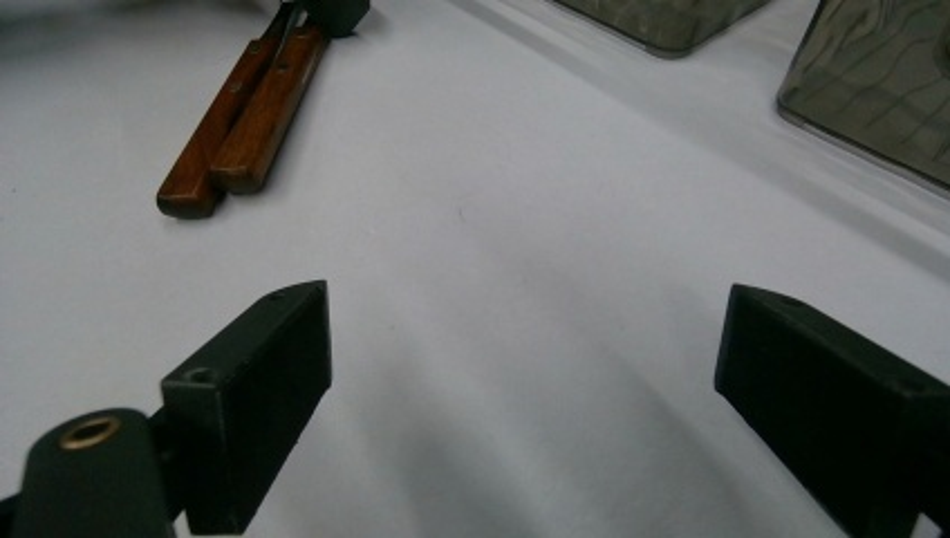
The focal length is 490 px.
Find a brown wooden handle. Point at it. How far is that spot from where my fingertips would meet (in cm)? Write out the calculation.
Where the fingertips would meet: pixel (513, 297), depth ≈ 11.2 cm
Brown wooden handle: pixel (243, 162), depth ≈ 15.9 cm
Ahead = object depth − fingertip depth = 15.9 − 11.2 = 4.7 cm
Right of the fingertips ≈ -8.5 cm
Down from the fingertips ≈ -4.2 cm
Straight-line distance = √(ahead² + right² + down²) = √(4.7² + (-8.5)² + (-4.2)²) = 10.6 cm
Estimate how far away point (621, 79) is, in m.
0.18
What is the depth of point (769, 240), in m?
0.14
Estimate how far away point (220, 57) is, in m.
0.22
